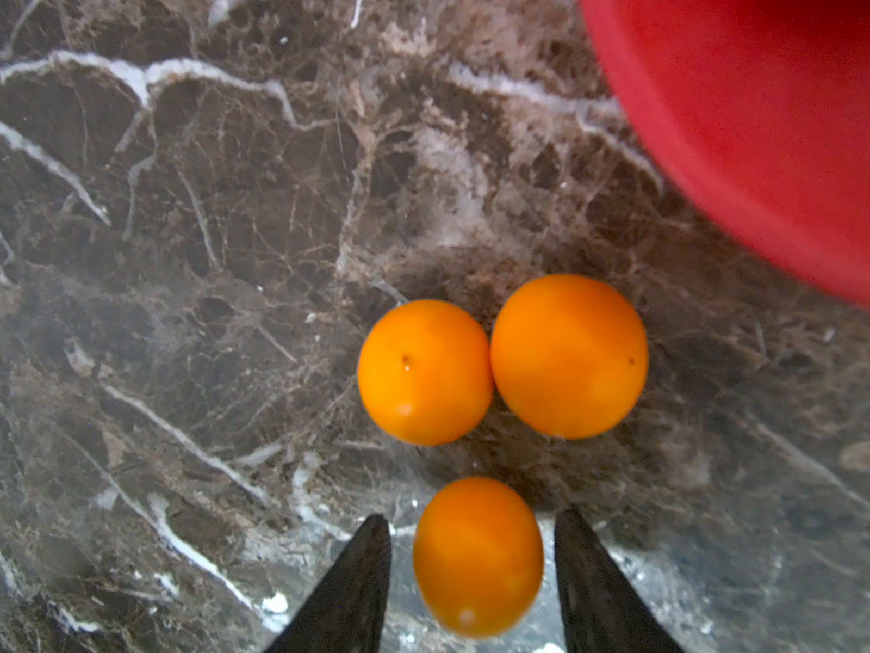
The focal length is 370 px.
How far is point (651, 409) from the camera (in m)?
0.095
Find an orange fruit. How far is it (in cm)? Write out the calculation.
Location: (570, 341)
Edge pixels: (491, 356), (648, 356)
Size in the image = 648 - 491 = 157 px
Physical size ~ 3.1 cm
Distance = focal length * physical size / size in the image = 370 * 3.1 / 157 = 7.3 cm
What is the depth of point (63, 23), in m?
0.126
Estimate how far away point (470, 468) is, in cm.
10.9
